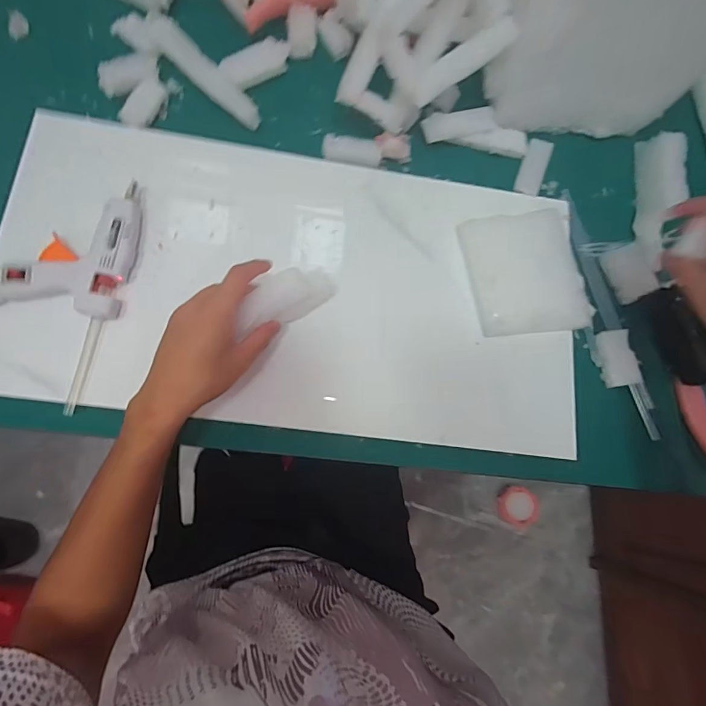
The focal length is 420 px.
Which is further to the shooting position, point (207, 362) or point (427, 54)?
point (427, 54)

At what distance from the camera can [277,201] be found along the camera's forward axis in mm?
456

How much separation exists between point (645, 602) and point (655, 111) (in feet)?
3.531

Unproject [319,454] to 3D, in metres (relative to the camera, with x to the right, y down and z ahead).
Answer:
(-0.038, 0.110, 0.444)

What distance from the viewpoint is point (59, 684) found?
0.803 ft

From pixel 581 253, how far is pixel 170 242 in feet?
1.506

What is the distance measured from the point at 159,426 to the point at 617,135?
0.626m

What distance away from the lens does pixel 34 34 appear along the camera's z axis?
464 millimetres

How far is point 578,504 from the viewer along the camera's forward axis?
1.209m

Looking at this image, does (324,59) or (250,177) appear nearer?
(250,177)

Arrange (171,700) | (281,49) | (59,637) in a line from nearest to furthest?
1. (171,700)
2. (59,637)
3. (281,49)

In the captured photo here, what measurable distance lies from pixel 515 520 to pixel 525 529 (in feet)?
0.128

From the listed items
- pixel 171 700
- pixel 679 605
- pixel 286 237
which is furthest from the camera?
pixel 679 605

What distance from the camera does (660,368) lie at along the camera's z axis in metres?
0.495

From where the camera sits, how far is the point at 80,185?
0.407m

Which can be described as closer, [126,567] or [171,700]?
[171,700]

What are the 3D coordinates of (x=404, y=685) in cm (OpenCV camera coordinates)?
(3.2, 21.2, 26.2)

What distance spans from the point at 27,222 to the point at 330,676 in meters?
0.467

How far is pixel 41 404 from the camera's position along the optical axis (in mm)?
355

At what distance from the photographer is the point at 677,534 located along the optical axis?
969 mm

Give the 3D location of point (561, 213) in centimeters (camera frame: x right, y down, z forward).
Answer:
(23.3, -15.7, 49.7)

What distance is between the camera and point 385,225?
46.9 centimetres

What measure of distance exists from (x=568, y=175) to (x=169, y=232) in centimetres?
48.2
